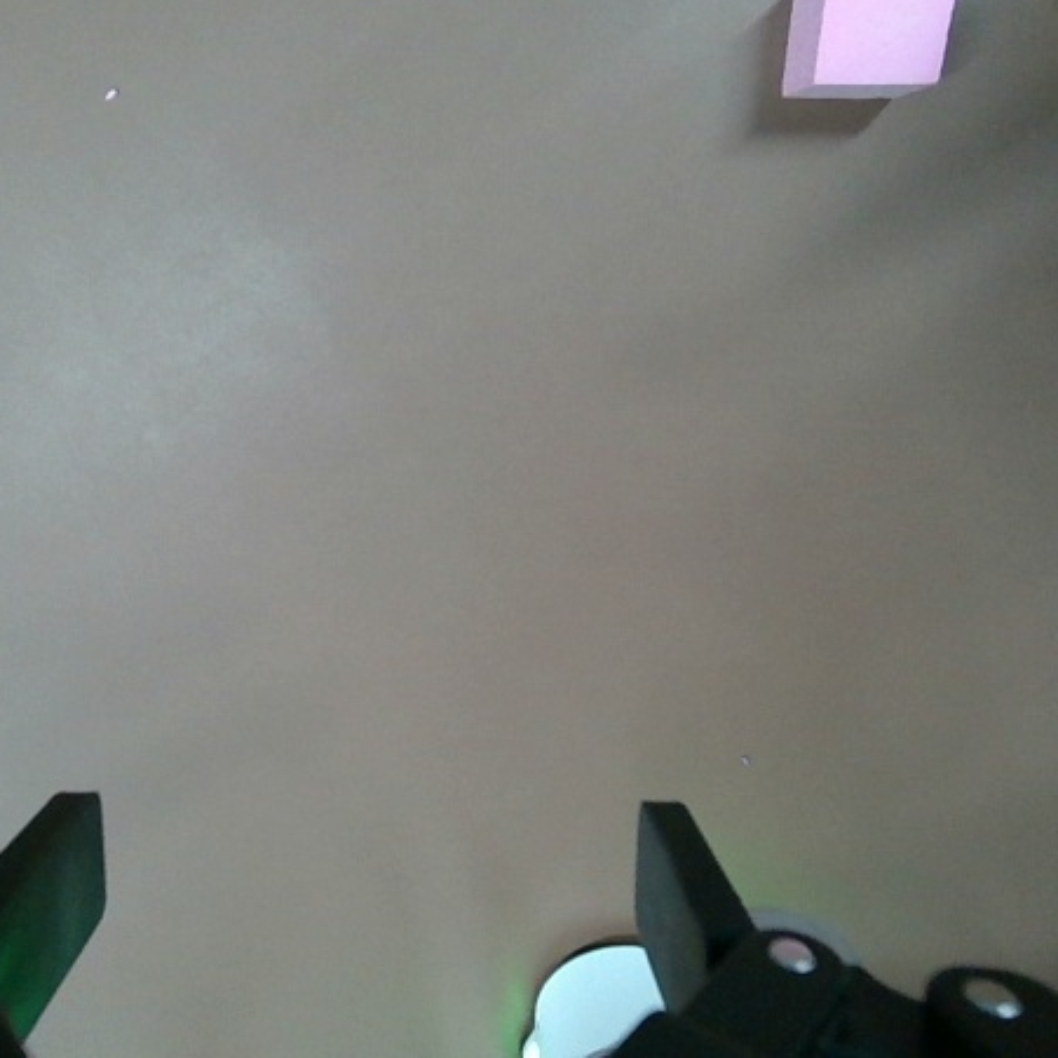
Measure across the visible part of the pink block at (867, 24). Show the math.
Physical size ≈ 7.6 cm
Edges: (791, 24), (948, 24)
Apparent size = 948 − 791 = 157 px
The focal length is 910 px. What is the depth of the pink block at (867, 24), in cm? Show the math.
Distance from the camera = focal length × physical size ÷ apparent size = 910 × 7.6 ÷ 157 = 44.1 cm
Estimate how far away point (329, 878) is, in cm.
71.7
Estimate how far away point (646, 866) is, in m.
0.14
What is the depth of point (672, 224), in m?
0.55
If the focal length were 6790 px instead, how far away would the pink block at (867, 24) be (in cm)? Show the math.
Distance from the camera = focal length × physical size ÷ apparent size = 6790 × 7.6 ÷ 157 = 328.7 cm
